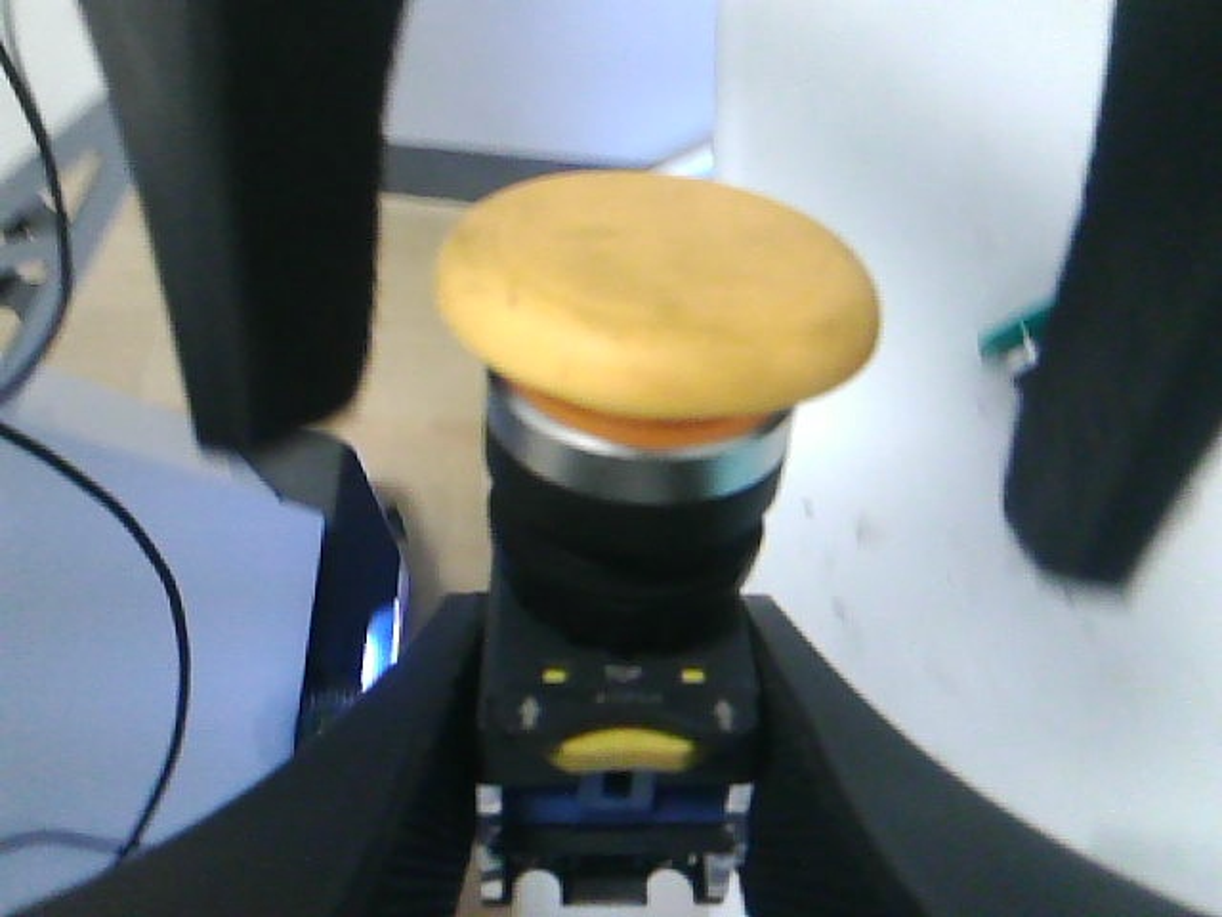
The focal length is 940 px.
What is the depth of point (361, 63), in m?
0.070
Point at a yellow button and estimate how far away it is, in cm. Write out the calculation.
Location: (608, 749)
Opposite edges: (556, 750), (695, 750)
Span in the image = 695 - 556 = 139 px
Real span: about 1.3 cm
Depth = focal length * real span / span in the image = 940 * 1.3 / 139 = 8.8 cm
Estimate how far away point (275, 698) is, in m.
0.769
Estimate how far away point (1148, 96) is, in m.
0.073
